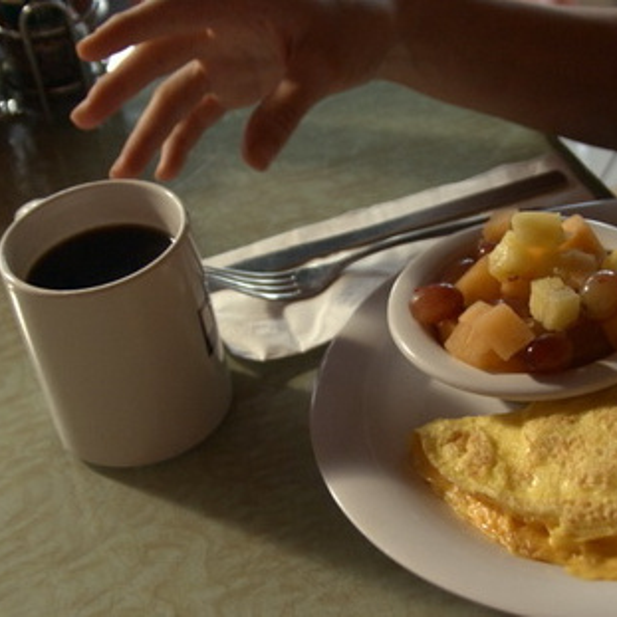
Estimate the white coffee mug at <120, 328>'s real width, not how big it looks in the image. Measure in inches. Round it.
3
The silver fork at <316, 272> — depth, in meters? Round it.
0.79
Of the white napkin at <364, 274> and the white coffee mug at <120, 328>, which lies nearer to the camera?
white coffee mug
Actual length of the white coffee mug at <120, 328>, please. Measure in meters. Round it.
0.11
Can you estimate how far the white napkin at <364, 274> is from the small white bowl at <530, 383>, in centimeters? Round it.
16
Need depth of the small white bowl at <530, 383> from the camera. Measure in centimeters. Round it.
66
